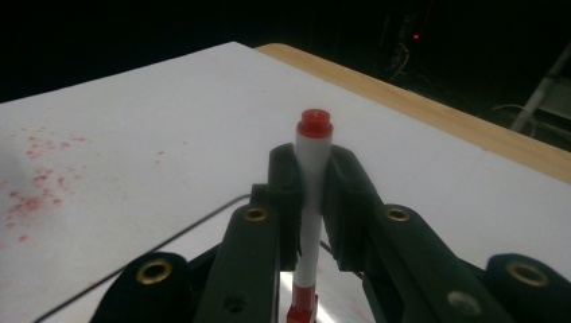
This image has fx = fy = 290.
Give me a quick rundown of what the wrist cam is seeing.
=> A dark two-fingered gripper is holding a white marker with red ends upright over a white tabletop. The table has red marks on its left side and a wood-toned edge strip on the right. The background is mostly dark, with a small red light near the top.
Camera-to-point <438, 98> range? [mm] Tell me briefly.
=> It's 1666 mm away.
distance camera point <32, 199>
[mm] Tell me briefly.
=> Looks like 216 mm.
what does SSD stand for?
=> Solid-state drive.
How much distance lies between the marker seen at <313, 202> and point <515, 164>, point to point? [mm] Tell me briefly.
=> I'd say 265 mm.
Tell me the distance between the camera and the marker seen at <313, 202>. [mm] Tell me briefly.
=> It's about 97 mm away.
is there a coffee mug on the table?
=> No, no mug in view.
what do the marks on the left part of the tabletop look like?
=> They're scattered red dots and blotches on the white surface.
